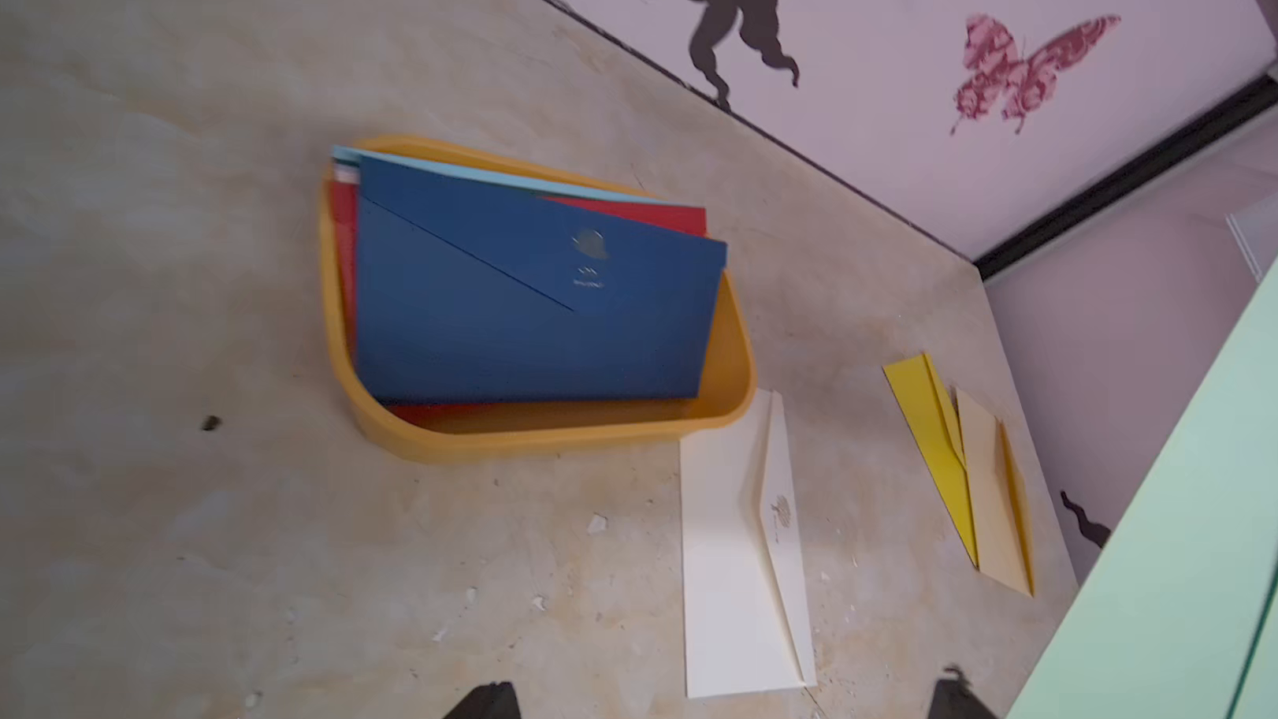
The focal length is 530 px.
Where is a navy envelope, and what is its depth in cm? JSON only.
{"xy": [525, 298], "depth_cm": 28.5}
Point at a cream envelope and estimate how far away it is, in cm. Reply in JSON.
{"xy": [740, 518], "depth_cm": 39.9}
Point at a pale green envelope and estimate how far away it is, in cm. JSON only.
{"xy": [1218, 623], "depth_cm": 18.0}
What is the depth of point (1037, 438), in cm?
82.0
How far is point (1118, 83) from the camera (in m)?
0.673
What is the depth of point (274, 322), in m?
0.268
